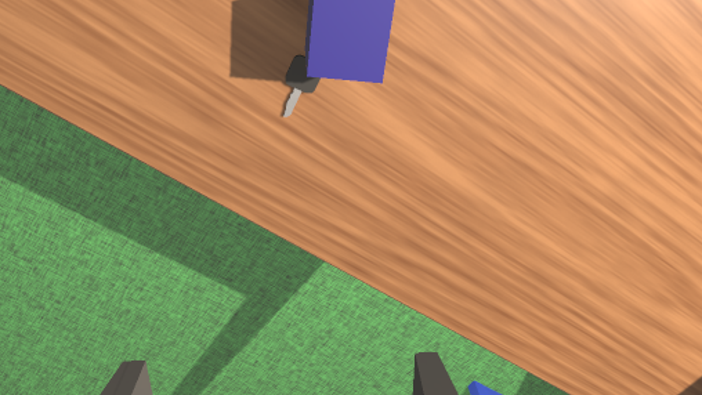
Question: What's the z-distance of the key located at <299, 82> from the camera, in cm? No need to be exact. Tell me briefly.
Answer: From the viewpoint of this photo, the key located at <299, 82> is 38 centimetres away.

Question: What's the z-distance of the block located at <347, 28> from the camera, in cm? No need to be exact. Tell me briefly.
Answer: From the viewpoint of this photo, the block located at <347, 28> is 31 centimetres away.

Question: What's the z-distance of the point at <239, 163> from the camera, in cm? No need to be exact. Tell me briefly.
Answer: From the viewpoint of this photo, the point at <239, 163> is 41 centimetres away.

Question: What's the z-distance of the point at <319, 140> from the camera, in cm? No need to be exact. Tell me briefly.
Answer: From the viewpoint of this photo, the point at <319, 140> is 41 centimetres away.

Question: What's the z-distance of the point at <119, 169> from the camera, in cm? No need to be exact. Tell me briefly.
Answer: From the viewpoint of this photo, the point at <119, 169> is 136 centimetres away.

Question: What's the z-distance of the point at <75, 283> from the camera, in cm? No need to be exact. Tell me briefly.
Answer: From the viewpoint of this photo, the point at <75, 283> is 151 centimetres away.

